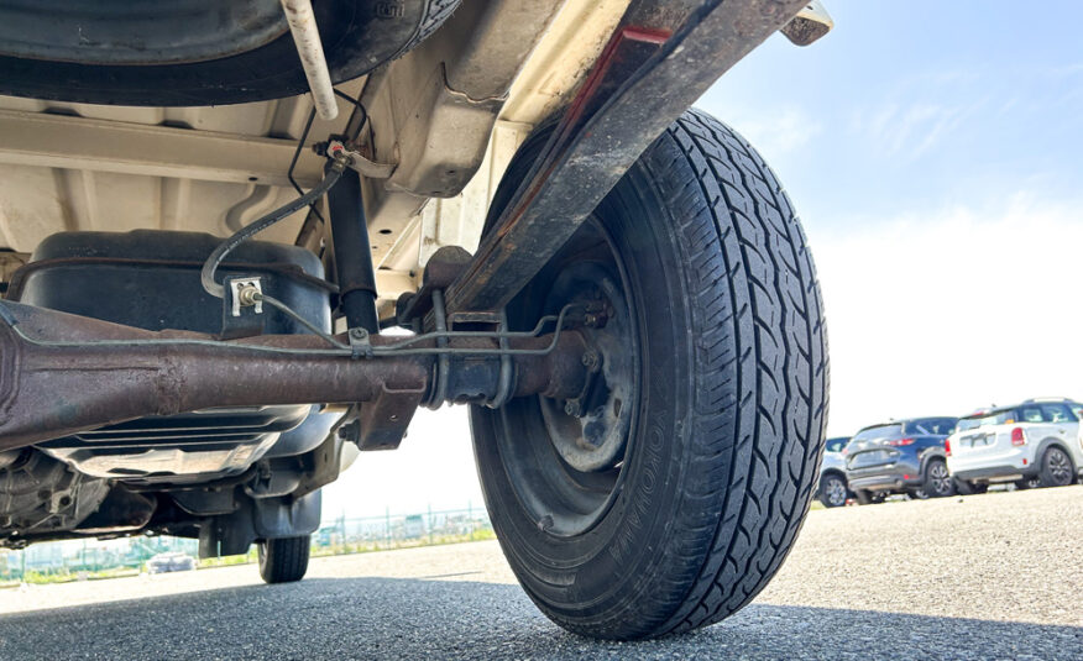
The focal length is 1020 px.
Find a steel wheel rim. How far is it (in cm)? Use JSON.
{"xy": [547, 419], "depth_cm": 131.9}
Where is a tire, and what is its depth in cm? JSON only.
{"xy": [675, 400], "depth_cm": 103.3}
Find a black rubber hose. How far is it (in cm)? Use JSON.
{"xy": [262, 226], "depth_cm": 115.3}
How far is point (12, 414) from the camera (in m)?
0.902
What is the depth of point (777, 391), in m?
1.030
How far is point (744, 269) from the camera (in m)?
1.039
